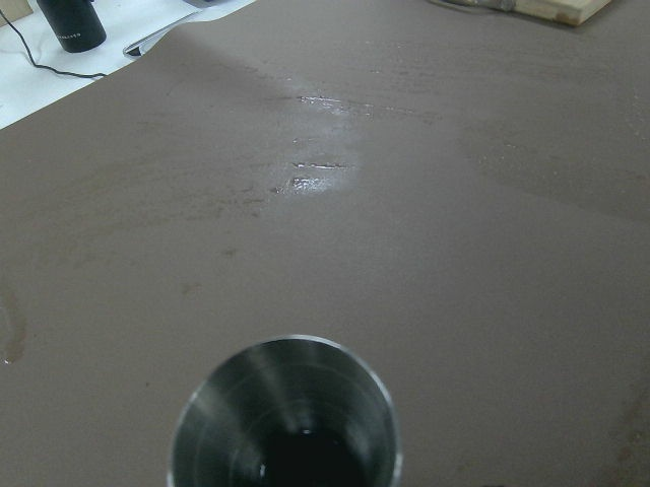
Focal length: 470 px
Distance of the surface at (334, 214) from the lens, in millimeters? approximately 293 mm
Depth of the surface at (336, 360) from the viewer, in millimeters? approximately 170 mm
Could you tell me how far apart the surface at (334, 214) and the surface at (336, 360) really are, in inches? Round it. approximately 5 in
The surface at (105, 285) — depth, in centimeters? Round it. approximately 28 cm
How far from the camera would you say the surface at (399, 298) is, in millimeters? approximately 247 mm
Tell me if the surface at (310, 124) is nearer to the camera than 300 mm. no
